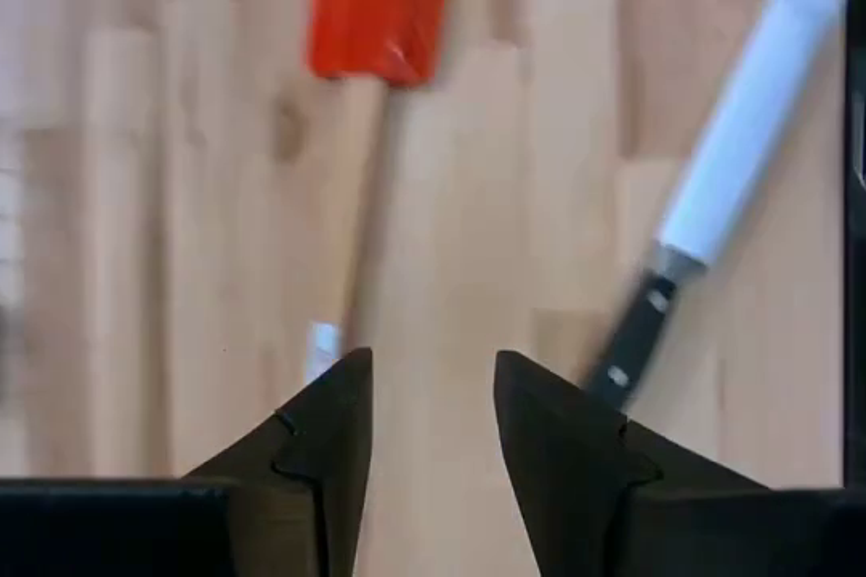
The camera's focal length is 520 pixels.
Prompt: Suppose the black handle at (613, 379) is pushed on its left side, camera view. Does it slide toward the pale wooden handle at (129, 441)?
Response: No.

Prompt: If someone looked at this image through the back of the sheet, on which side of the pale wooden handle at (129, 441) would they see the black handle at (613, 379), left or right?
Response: Left.

